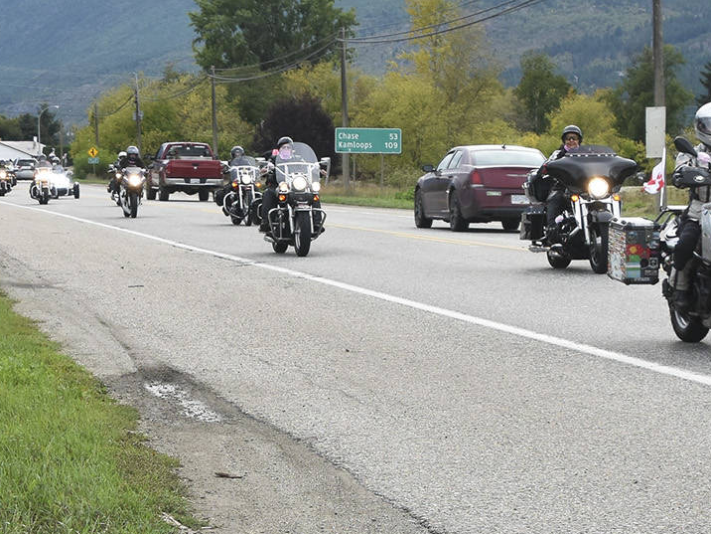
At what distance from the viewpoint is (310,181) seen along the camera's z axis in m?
24.6

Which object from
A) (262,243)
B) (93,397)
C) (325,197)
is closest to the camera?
(93,397)

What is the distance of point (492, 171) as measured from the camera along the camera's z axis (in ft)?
102

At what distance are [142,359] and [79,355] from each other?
1.72 ft

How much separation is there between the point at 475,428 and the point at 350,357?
3.29m

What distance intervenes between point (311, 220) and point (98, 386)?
44.2 feet

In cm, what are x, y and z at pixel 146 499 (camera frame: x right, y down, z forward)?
(-91, 101, 712)

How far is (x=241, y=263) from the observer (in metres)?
23.0

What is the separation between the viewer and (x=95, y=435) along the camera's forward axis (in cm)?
857

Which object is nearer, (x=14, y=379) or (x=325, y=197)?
(x=14, y=379)

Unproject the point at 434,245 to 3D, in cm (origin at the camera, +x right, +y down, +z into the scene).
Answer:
(123, -34, 2600)

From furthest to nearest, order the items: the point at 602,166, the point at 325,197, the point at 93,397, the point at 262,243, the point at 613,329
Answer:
the point at 325,197, the point at 262,243, the point at 602,166, the point at 613,329, the point at 93,397

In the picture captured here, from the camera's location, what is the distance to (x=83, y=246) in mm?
28471

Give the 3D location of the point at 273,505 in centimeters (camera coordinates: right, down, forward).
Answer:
(-37, 107, 739)

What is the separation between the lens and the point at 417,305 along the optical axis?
16.1m

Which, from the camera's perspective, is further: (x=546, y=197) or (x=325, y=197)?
(x=325, y=197)

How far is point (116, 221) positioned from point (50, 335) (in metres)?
26.3

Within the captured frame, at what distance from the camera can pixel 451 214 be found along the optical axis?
1230 inches

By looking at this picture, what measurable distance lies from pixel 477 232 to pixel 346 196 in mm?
30381

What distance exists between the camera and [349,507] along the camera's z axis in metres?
7.31

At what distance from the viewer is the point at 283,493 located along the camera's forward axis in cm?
765

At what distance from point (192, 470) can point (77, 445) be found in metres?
0.58
